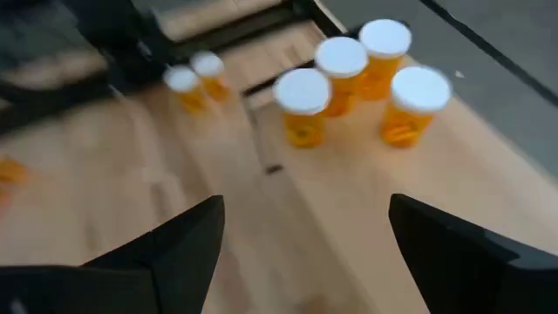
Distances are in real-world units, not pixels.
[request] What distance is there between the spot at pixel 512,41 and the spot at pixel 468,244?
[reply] About 216.7 cm.
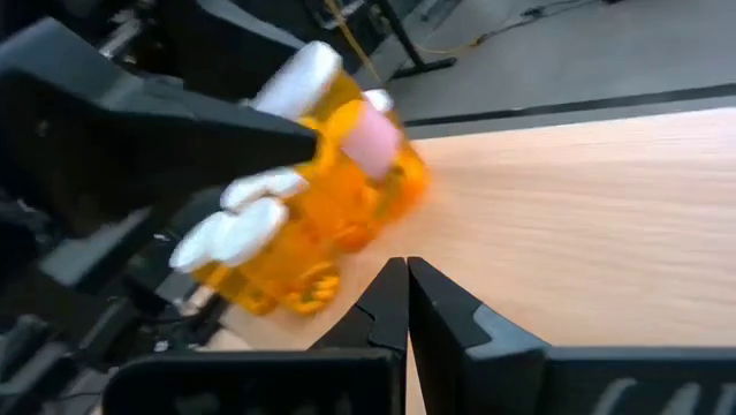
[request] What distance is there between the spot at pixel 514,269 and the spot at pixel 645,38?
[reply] About 229.5 cm.
